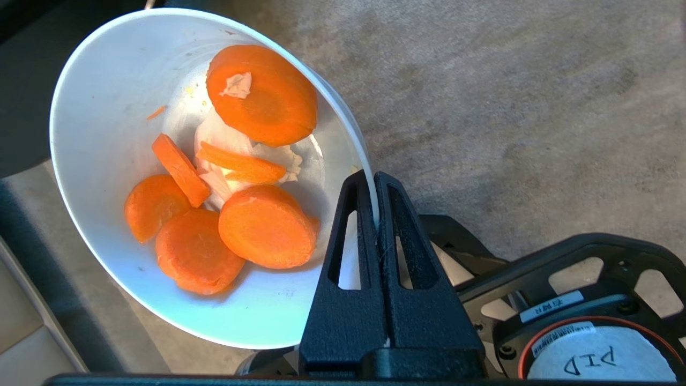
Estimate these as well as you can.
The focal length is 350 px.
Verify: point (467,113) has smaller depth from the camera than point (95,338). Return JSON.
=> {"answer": true}
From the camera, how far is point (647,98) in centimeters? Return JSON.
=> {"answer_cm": 62.0}
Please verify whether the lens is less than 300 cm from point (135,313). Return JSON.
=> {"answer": true}
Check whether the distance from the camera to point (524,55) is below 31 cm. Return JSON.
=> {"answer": false}
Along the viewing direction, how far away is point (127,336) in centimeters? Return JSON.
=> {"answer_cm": 115.6}
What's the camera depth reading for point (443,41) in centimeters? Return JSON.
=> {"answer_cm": 65.2}
